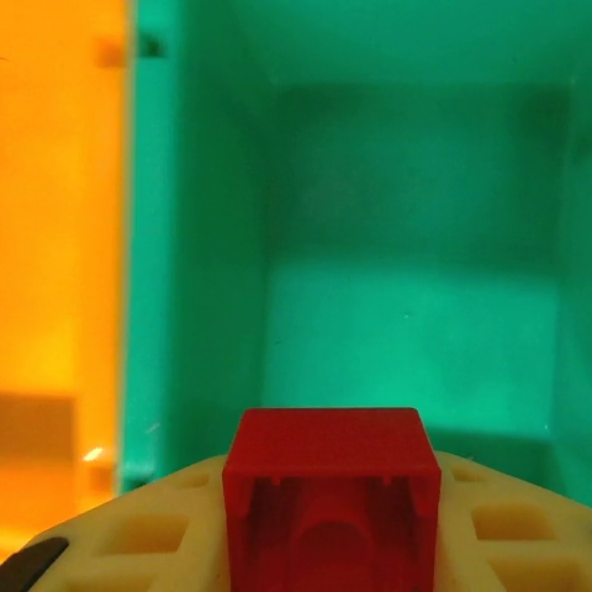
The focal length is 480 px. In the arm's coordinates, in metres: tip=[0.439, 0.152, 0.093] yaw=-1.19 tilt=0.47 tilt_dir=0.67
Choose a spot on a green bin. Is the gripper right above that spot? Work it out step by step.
Green bin: at (418, 247)
Going straight down, the gripper lands at: (329, 479)
Offset right in the image ~ 0.022 m
Offset up in the image ~ 0.053 m
Image right, in the arm's axes = (cos(yaw), sin(yaw)) = (cos(-1.19), sin(-1.19)) = (0.372, -0.928)
Image up, in the arm's axes = (-sin(yaw), cos(yaw)) = (0.928, 0.372)
Move = offset right * image right + offset up * image up = 0.022 * (0.372, -0.928) + 0.053 * (0.928, 0.372) = (0.057, -0.001) m
New position = tip + move = (0.439, 0.152) + (0.057, -0.001) = (0.496, 0.151) m
Length of the move = sqrt(0.057**2 + (-0.001)**2) = 0.057 m
Lined up (within 0.02 m)? 0.057 >= 0.02, so no
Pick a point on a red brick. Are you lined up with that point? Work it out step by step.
Red brick: at (329, 500)
Going straight down, the gripper lands at: (329, 479)
Offset right in the image ~ 0.003 m
Offset up in the image ~ 0.005 m, ignoring height (the point only appears below the landing spot because of the viewpoint)
Image right, in the arm's axes = (cos(yaw), sin(yaw)) = (cos(-1.19), sin(-1.19)) = (0.372, -0.928)
Image up, in the arm's axes = (-sin(yaw), cos(yaw)) = (0.928, 0.372)
Move = offset right * image right + offset up * image up = 0.003 * (0.372, -0.928) + 0.005 * (0.928, 0.372) = (0.006, -0.001) m
New position = tip + move = (0.439, 0.152) + (0.006, -0.001) = (0.445, 0.151) m
Length of the move = sqrt(0.006**2 + (-0.001)**2) = 0.006 m
Lined up (within 0.02 m)? 0.006 < 0.02, so yes
